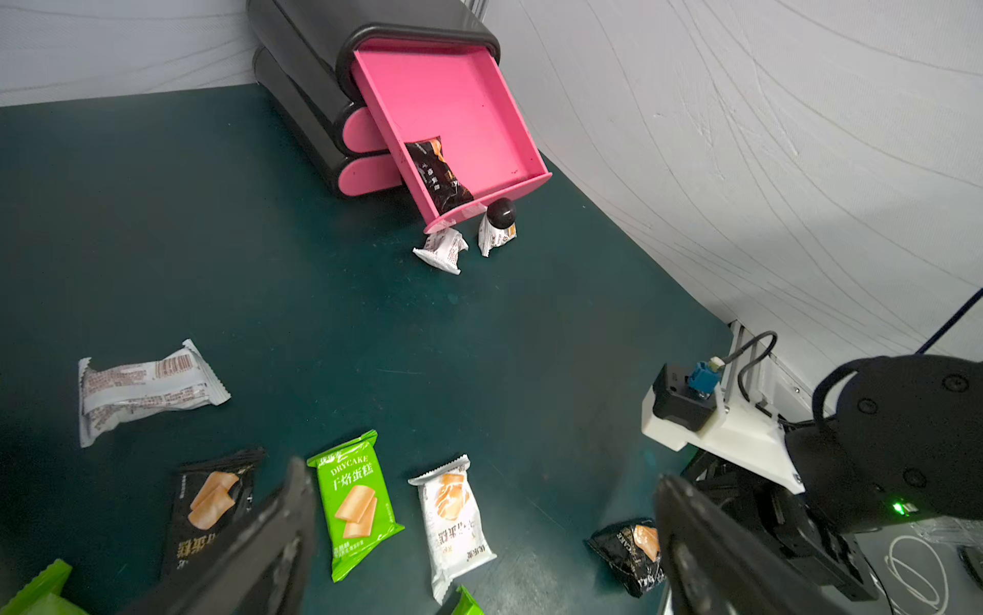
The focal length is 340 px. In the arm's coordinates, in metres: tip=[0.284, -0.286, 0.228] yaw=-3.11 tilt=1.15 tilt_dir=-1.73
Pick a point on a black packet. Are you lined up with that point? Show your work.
Black packet: at (189, 539)
Spot straight below the gripper: (376, 542)
Offset right in the picture ≈ -0.112 m
Offset up in the picture ≈ 0.000 m
Picture right, in the arm's axes = (cos(yaw), sin(yaw)) = (cos(-3.11), sin(-3.11)) = (-1.000, -0.032)
Picture up, in the arm's axes = (-sin(yaw), cos(yaw)) = (0.032, -1.000)
Move = offset right × picture right + offset up × picture up = -0.112 × (-1.000, -0.032) + 0.000 × (0.032, -1.000) = (0.112, 0.004) m
Target = tip + move = (0.284, -0.286) + (0.112, 0.004) = (0.396, -0.282) m
Length of the move = √(0.112² + 0.004²) = 0.112 m
Lined up (within 0.02 m)? 0.112 ≥ 0.02, so no
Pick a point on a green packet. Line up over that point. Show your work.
Green packet: at (360, 515)
Spot straight below the gripper: (376, 542)
Offset right in the picture ≈ -0.014 m
Offset up in the picture ≈ 0.014 m
Picture right, in the arm's axes = (cos(yaw), sin(yaw)) = (cos(-3.11), sin(-3.11)) = (-1.000, -0.032)
Picture up, in the arm's axes = (-sin(yaw), cos(yaw)) = (0.032, -1.000)
Move = offset right × picture right + offset up × picture up = -0.014 × (-1.000, -0.032) + 0.014 × (0.032, -1.000) = (0.014, -0.014) m
Target = tip + move = (0.284, -0.286) + (0.014, -0.014) = (0.298, -0.300) m
Length of the move = √(0.014² + (-0.014)²) = 0.01980 m
Lined up to begin with (within 0.02 m)? 0.01980 < 0.02, so yes
